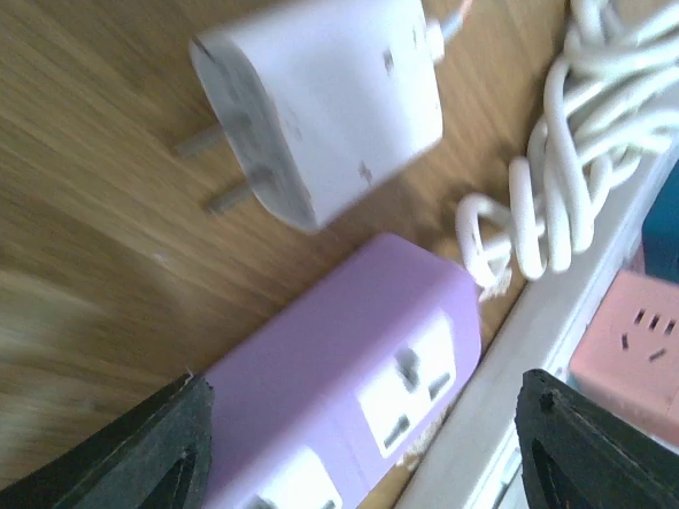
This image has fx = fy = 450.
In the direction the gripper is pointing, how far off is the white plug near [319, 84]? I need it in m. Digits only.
0.016
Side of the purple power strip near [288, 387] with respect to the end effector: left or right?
left
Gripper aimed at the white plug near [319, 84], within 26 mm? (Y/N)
N
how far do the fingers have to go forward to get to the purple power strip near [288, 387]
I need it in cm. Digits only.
1.2
